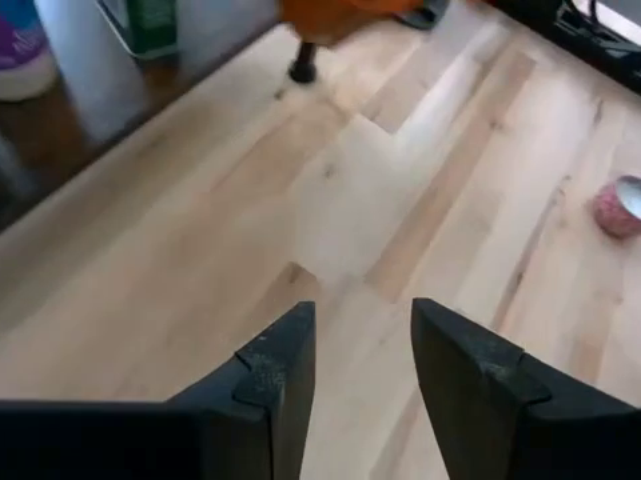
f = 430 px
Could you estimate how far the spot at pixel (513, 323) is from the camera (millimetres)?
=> 371 mm
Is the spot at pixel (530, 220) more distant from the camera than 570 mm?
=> nope
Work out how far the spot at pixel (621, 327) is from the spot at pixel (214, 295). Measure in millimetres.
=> 366 mm
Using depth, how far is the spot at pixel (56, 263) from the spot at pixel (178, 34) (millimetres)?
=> 180 mm
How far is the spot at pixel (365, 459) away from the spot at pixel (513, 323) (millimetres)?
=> 175 mm
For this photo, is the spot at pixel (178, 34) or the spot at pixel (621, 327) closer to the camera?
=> the spot at pixel (178, 34)
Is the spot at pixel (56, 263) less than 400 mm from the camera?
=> yep
